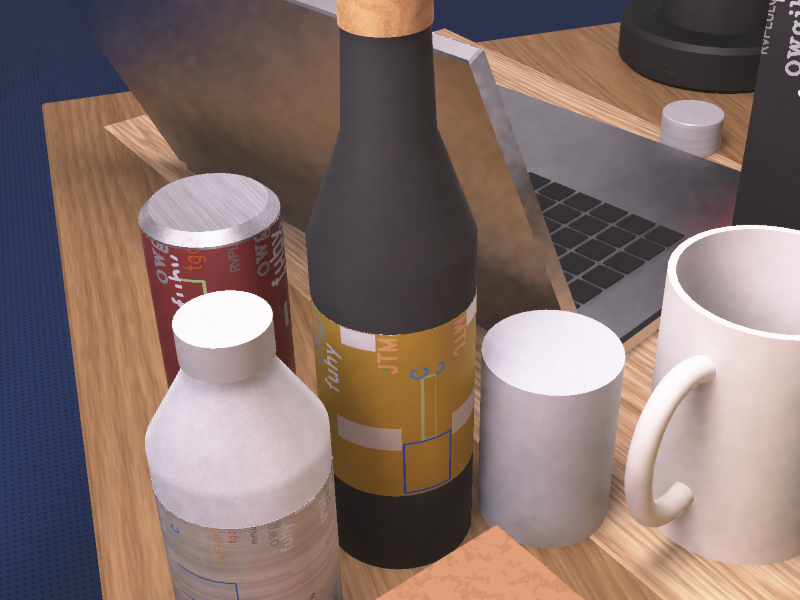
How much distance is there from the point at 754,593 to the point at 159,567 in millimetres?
233

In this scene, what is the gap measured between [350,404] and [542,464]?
8.0cm

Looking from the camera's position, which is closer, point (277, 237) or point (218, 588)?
point (218, 588)

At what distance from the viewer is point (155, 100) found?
2.145ft

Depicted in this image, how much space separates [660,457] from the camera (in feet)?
1.44

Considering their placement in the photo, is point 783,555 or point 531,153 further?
point 531,153

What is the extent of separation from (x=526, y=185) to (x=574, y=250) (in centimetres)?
19.0

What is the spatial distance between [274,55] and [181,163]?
0.27m

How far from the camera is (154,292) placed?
42.0 centimetres

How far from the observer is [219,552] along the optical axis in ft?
1.14

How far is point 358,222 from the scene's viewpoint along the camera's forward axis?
35.9cm

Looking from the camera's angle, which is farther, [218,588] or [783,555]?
[783,555]

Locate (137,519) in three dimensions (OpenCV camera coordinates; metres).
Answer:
(-0.110, 0.092, 0.464)

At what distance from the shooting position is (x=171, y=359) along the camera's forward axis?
433 mm

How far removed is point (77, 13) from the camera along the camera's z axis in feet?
2.05

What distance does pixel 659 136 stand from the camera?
751mm

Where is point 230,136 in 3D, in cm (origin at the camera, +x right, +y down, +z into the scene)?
(-9.3, -9.0, 61.0)

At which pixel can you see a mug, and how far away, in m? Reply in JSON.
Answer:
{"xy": [730, 404], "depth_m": 0.397}
